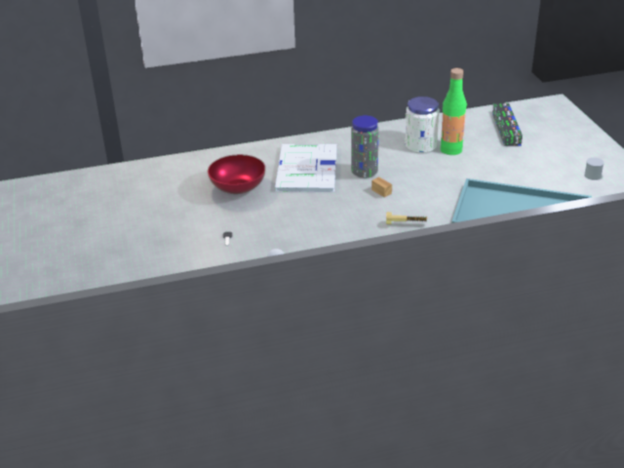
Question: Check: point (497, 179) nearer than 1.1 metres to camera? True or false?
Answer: false

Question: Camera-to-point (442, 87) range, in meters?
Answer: roughly 4.64 metres

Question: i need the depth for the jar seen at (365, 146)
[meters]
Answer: roughly 2.26 metres

